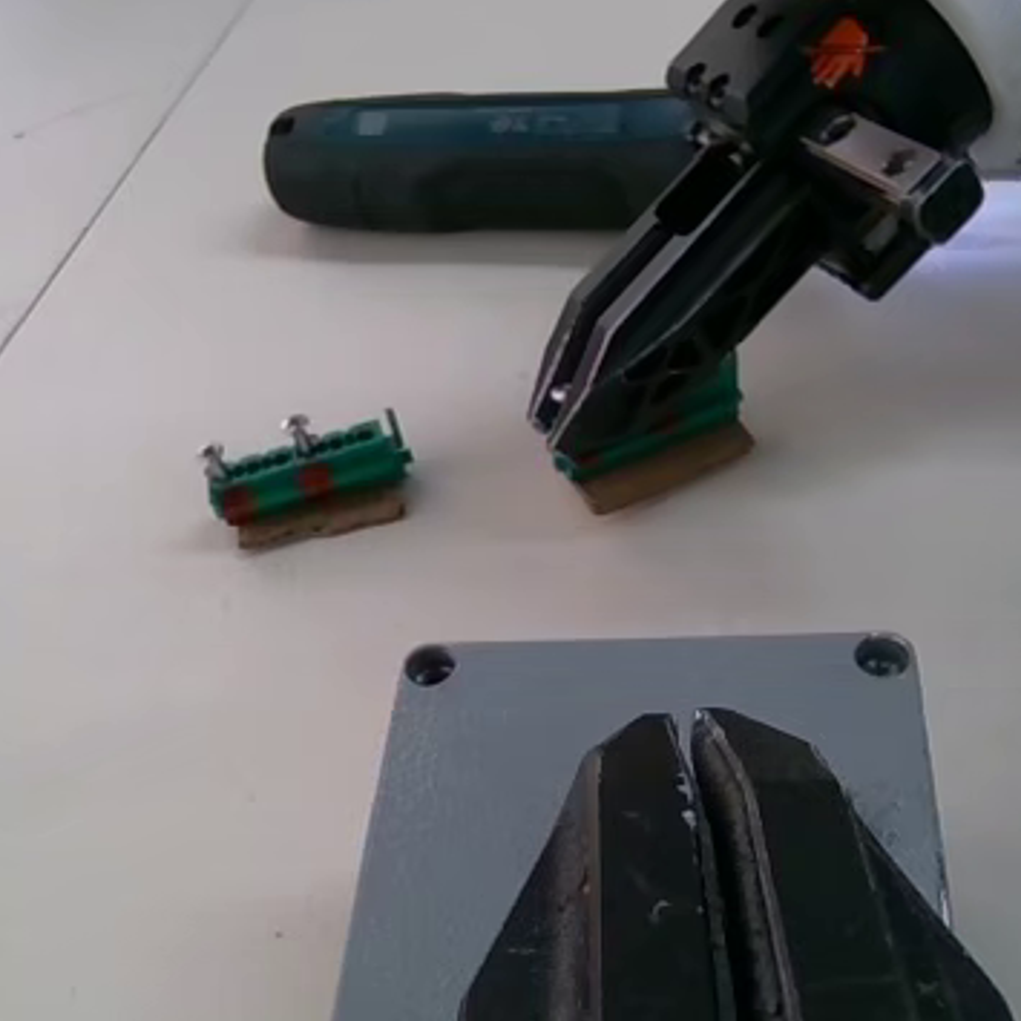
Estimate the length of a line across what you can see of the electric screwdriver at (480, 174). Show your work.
True size ≈ 3.6 cm
Edges: (480, 96), (480, 228)
Size in the image = 228 - 96 = 132 px
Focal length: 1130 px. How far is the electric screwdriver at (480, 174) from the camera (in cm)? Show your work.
Depth = focal length · true size / size in the image = 1130 · 3.6 / 132 = 30.8 cm
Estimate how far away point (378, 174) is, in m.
0.326
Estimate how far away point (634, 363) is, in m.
0.238
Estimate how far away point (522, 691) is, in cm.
16.3
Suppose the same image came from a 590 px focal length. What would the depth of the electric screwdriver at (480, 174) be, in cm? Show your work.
Depth = focal length · true size / size in the image = 590 · 3.6 / 132 = 16.1 cm
